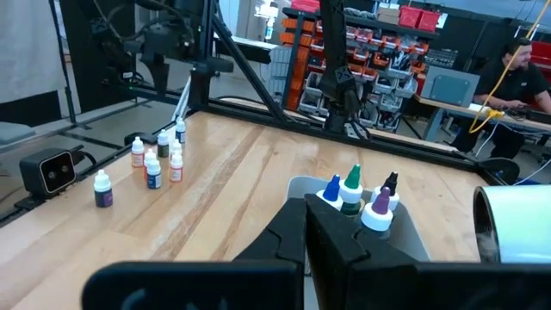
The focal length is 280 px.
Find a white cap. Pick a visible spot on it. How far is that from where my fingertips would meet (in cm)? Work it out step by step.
Where the fingertips would meet: pixel (303, 203), depth ≈ 10.9 cm
White cap: pixel (102, 182), depth ≈ 33.8 cm
Forward = object depth - fingertip depth = 33.8 - 10.9 = 22.9 cm
Right of the fingertips ≈ -22.4 cm
Down from the fingertips ≈ 1.4 cm
Total distance = √(forward² + right² + down²) = √(22.9² + (-22.4)² + 1.4²) = 32.1 cm
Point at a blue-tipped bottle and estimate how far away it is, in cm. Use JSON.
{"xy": [328, 192], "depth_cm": 27.3}
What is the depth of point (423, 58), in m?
1.999
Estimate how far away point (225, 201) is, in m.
0.406
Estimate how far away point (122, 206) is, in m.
0.358
